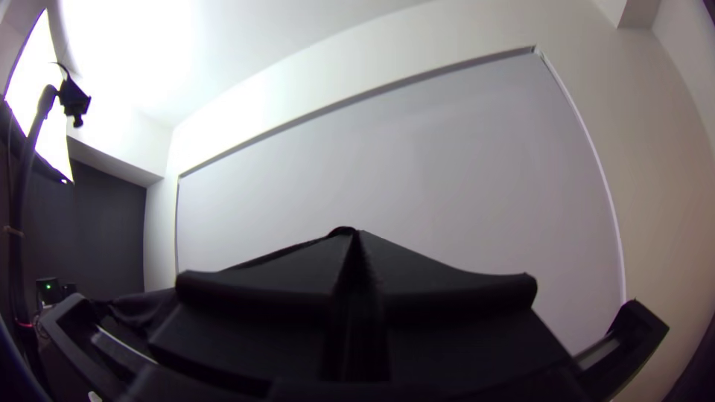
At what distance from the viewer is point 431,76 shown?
801 mm

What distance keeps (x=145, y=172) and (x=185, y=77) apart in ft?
2.266

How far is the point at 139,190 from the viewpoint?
1335mm

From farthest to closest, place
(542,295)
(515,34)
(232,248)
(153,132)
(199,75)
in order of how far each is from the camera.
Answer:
(153,132) → (199,75) → (232,248) → (515,34) → (542,295)

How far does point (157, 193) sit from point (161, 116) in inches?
20.13

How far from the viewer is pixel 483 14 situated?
2.483 ft

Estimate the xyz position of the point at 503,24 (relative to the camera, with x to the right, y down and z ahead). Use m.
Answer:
(0.536, -0.537, 0.716)

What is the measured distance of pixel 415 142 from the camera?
0.764 meters

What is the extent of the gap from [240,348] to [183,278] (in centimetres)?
1.7

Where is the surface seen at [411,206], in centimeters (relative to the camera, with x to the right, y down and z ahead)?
(15.3, 10.3, 71.8)

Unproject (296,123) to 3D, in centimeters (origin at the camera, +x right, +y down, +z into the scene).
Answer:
(-23.9, -18.1, 95.7)

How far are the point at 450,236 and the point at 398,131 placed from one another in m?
0.358

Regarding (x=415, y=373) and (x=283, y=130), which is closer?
(x=415, y=373)

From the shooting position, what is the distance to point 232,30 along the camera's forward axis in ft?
3.063

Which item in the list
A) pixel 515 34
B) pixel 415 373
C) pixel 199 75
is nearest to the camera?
pixel 415 373

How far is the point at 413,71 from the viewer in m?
0.803

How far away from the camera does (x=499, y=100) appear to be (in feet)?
2.282

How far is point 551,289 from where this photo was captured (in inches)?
19.94

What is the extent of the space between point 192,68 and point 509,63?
1456 mm

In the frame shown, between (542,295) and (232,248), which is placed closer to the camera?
(542,295)

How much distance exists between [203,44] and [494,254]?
144.8 centimetres

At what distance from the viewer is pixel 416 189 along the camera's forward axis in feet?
2.381

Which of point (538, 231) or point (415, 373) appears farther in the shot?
point (538, 231)
